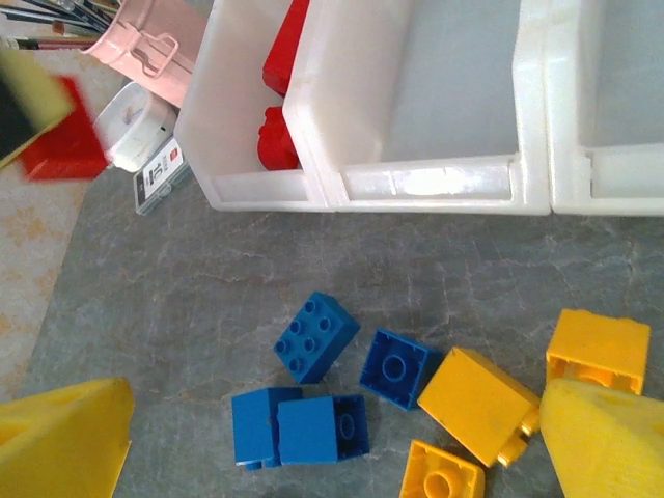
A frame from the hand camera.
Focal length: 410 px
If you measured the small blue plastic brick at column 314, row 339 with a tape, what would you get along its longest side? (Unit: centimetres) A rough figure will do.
I'd put the small blue plastic brick at column 314, row 339 at 5cm.
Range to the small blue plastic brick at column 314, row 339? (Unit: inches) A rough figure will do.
It's about 10in away.
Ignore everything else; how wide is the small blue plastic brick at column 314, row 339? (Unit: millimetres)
I'd say 35mm.
